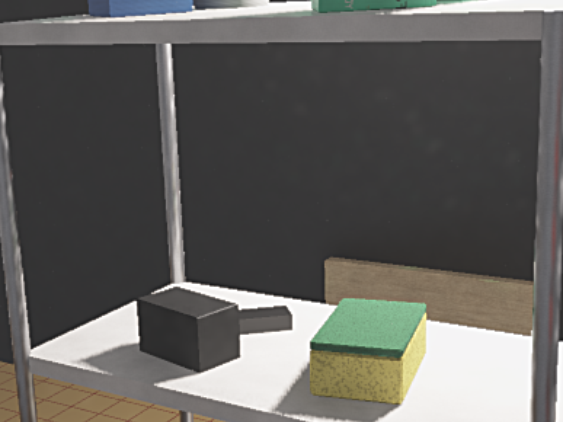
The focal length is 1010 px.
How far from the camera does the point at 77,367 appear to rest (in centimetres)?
77.2

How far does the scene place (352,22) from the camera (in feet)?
1.941

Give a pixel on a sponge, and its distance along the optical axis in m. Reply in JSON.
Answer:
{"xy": [368, 351], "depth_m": 0.688}

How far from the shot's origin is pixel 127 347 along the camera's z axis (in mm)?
812

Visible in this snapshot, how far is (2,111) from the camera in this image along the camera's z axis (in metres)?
0.751

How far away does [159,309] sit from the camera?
2.534 feet
